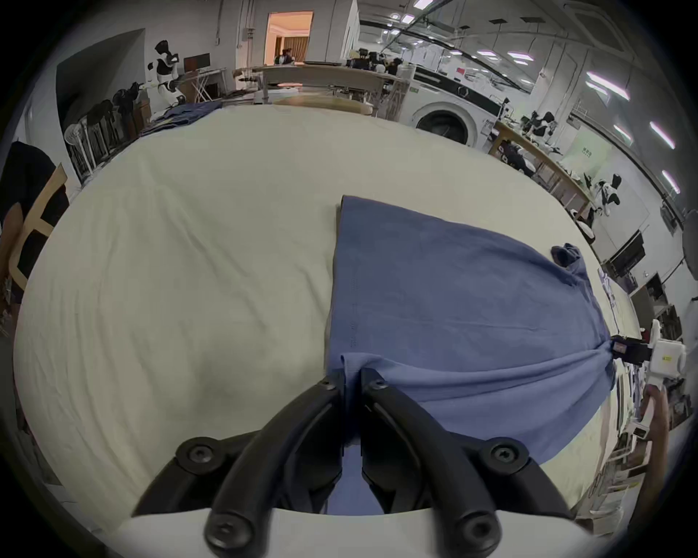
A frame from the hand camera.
<question>How far into the scene is the spot at (192, 301), counting from the camera? In centimetres, please. No need to be exact. Just the number.</question>
<answer>15</answer>
<question>How far into the scene is the spot at (354, 324), counting from the camera? In centimetres, please. No need to be exact. Just the number.</question>
<answer>16</answer>
<question>How far into the scene is the spot at (400, 152), counting from the camera? In centimetres, please. No need to be exact. Just the number.</question>
<answer>40</answer>
<question>How far into the scene is the spot at (353, 337), counting from the camera? In centimetres, please. No need to be exact. Just the number.</question>
<answer>16</answer>
<question>How far into the scene is the spot at (256, 128), counting from the camera? In centimetres, please. No need to be exact. Just the number.</question>
<answer>38</answer>
<question>How far into the scene is the spot at (334, 340), counting from the camera? In centimetres, please. No need to be exact. Just the number.</question>
<answer>15</answer>
<question>What depth would a depth sensor at the camera report for the spot at (319, 335)? In centimetres, please. No need to be exact. Just the number.</question>
<answer>16</answer>
<question>Give the 3D distance separating the spot at (334, 340) and the spot at (400, 152). In centimetres, please. No need to be exact. Just the number.</question>
<answer>44</answer>
